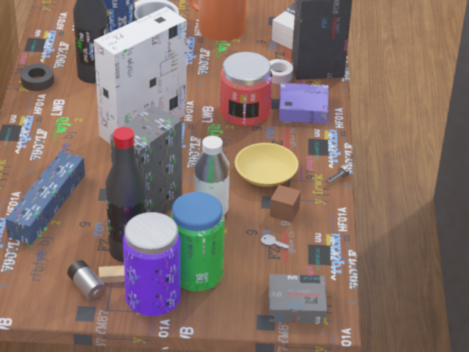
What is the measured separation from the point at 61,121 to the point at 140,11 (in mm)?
259

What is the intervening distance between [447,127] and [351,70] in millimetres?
644

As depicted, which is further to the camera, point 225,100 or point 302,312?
point 225,100

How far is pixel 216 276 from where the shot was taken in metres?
1.899

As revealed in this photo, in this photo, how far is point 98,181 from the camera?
2.094 metres

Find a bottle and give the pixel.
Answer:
[123,191]

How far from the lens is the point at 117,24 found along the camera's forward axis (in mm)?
2334

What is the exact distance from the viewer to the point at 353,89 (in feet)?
11.666

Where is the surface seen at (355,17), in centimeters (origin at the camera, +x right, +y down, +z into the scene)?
(36.7, -47.8, 383.3)

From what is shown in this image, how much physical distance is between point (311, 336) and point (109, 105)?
0.545 meters

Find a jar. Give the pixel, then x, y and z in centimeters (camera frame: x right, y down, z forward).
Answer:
(152, 264), at (-11.7, 12.5, 179.1)

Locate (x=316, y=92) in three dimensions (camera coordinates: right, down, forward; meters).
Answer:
(0.145, -0.149, 2.251)

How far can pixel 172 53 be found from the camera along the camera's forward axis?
6.970 feet

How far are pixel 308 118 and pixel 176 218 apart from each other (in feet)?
1.560

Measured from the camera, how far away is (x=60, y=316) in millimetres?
1862

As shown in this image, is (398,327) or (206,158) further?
(398,327)

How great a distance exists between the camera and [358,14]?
3.849 meters

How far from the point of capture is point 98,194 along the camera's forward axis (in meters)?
2.069

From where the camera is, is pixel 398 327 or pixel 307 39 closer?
pixel 307 39
